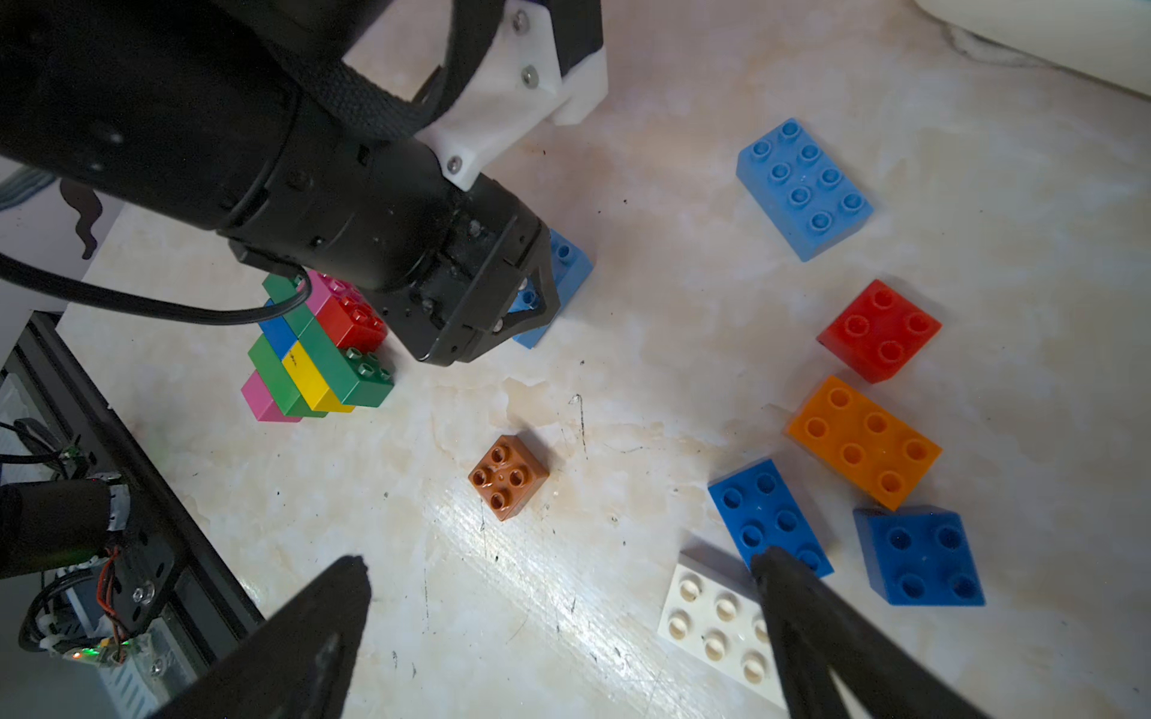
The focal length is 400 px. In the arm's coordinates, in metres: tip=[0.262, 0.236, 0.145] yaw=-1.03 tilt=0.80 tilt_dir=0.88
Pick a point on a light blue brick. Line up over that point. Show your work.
Light blue brick: at (569, 260)
Spot straight below the gripper: (646, 521)
Offset right in the picture ≈ -0.035 m
Offset up in the picture ≈ 0.136 m
Picture right, in the arm's axes = (cos(yaw), sin(yaw)) = (cos(-1.03), sin(-1.03)) = (0.515, -0.857)
Picture up, in the arm's axes = (-sin(yaw), cos(yaw)) = (0.857, 0.515)
Move = offset right · picture right + offset up · picture up = -0.035 · (0.515, -0.857) + 0.136 · (0.857, 0.515) = (0.099, 0.100) m
New position = tip + move = (0.262, 0.236) + (0.099, 0.100) = (0.361, 0.336) m
Distance to move = √(0.099² + 0.100²) = 0.141 m
Lined up to begin with (within 0.02 m)? 0.141 ≥ 0.02, so no
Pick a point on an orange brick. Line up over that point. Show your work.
Orange brick: at (869, 445)
Spot straight below the gripper: (646, 521)
Offset right in the picture ≈ 0.102 m
Offset up in the picture ≈ 0.034 m
Picture right, in the arm's axes = (cos(yaw), sin(yaw)) = (cos(-1.03), sin(-1.03)) = (0.515, -0.857)
Picture up, in the arm's axes = (-sin(yaw), cos(yaw)) = (0.857, 0.515)
Move = offset right · picture right + offset up · picture up = 0.102 · (0.515, -0.857) + 0.034 · (0.857, 0.515) = (0.082, -0.070) m
New position = tip + move = (0.262, 0.236) + (0.082, -0.070) = (0.344, 0.166) m
Distance to move = √(0.082² + (-0.070)²) = 0.108 m
Lined up to begin with (within 0.02 m)? 0.108 ≥ 0.02, so no
